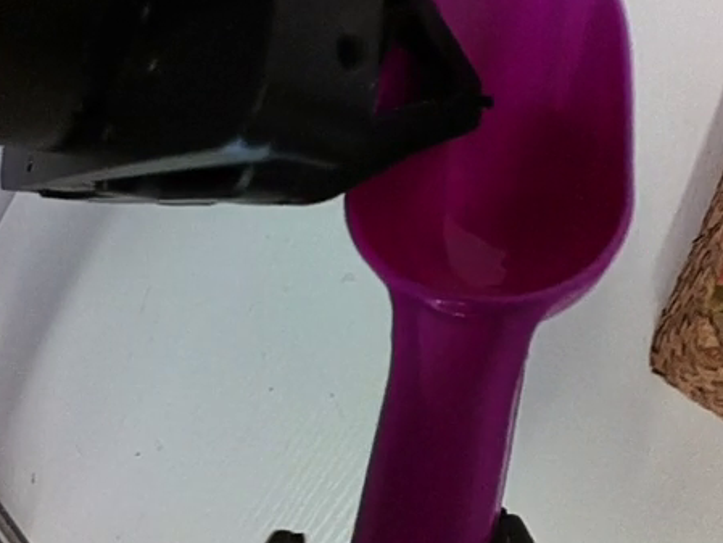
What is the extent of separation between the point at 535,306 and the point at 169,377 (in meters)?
0.245

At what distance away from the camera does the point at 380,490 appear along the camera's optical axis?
0.085 meters

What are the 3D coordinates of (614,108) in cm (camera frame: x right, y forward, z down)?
(6.1, 12.0, -3.9)

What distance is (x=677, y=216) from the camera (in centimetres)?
22.9

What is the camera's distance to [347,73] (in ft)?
0.158

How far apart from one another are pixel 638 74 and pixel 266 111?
0.274 meters

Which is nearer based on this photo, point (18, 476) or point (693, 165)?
point (693, 165)

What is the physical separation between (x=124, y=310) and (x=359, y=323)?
5.93 inches

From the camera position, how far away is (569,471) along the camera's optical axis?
215 mm

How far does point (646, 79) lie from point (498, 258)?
7.65 inches

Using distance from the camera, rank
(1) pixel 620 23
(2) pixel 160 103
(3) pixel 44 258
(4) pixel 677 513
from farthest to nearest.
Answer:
(3) pixel 44 258
(4) pixel 677 513
(1) pixel 620 23
(2) pixel 160 103

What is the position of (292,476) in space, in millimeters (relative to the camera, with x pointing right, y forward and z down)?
(-34, 253, 98)

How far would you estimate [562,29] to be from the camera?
13.7 centimetres

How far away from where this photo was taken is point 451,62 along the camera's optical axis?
12.4cm

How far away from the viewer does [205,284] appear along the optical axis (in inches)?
11.79

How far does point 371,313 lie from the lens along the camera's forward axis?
0.264 metres

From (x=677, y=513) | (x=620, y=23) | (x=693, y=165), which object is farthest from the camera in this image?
(x=693, y=165)

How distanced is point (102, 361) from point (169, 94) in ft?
0.982

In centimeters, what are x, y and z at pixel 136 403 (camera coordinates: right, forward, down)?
(-12.9, 29.3, 7.5)

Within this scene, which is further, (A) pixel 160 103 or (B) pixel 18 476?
(B) pixel 18 476

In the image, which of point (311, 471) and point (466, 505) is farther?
point (311, 471)

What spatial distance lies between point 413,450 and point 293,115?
0.197 ft

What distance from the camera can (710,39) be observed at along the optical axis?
24.5 cm
